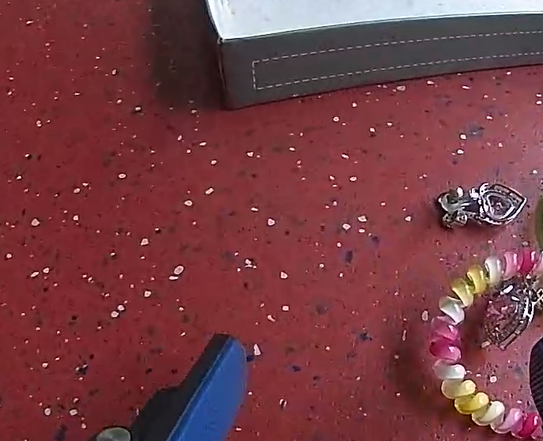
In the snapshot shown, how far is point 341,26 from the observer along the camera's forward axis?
0.597ft

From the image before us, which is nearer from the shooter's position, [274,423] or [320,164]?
[274,423]

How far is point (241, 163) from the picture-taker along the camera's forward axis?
0.638 feet

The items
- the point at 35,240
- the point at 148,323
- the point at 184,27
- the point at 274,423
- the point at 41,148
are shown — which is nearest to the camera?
the point at 274,423

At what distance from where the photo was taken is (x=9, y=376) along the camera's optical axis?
0.153 metres

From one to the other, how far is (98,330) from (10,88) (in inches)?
6.38

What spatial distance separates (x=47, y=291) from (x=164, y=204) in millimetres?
58

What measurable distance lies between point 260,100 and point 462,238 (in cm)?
10.4

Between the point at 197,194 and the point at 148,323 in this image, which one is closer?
the point at 148,323

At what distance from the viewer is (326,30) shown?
183mm

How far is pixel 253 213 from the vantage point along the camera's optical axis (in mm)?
181

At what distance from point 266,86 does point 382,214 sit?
75 millimetres

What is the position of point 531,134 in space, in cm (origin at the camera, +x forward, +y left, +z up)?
(19.3, -11.5, 3.9)

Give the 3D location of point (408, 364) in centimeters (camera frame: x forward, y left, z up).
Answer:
(14.4, -4.2, -4.6)

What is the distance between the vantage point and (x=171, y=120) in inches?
8.31

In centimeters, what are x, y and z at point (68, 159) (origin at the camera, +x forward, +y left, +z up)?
(20.6, 9.3, 2.6)

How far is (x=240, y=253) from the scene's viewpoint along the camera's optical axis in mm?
172

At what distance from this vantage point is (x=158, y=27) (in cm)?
25.6

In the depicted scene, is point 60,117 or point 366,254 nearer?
point 366,254

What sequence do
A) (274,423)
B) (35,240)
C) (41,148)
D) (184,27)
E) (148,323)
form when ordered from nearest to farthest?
(274,423) < (148,323) < (35,240) < (41,148) < (184,27)

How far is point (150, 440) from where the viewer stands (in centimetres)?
8.1

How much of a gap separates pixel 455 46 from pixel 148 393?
0.624ft

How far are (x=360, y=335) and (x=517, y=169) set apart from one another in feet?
0.325
